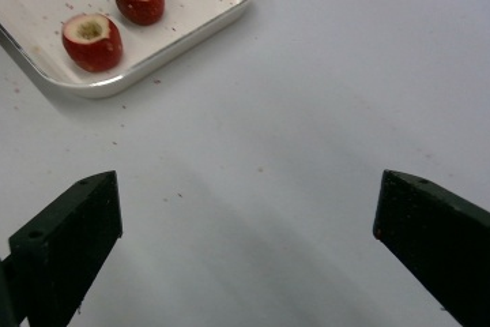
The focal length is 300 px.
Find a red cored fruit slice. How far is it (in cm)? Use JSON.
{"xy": [91, 36], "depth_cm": 16.2}
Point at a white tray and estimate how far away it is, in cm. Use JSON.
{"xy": [29, 19], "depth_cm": 18.4}
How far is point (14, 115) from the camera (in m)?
0.157
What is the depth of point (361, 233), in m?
0.143
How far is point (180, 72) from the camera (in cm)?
17.8
